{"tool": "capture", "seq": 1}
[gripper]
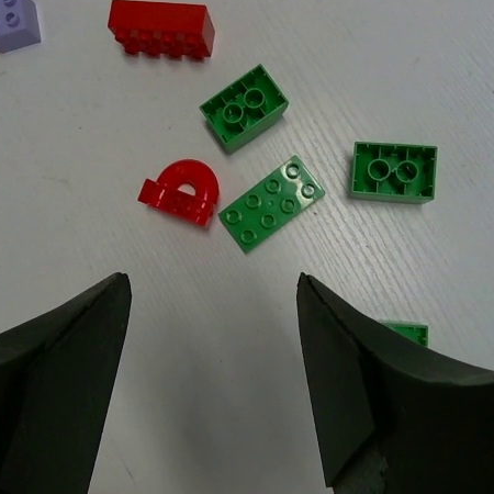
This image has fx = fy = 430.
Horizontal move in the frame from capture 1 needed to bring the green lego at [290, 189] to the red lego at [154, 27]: left.
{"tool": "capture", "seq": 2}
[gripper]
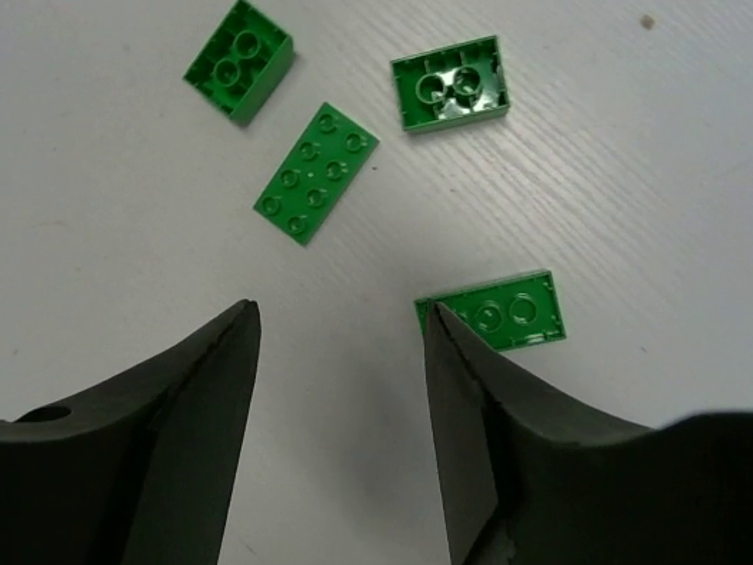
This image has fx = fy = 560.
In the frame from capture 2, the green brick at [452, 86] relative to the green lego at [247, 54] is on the right.
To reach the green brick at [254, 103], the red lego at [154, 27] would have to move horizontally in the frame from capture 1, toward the right.
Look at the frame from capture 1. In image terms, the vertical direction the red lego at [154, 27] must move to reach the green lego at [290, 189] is down.
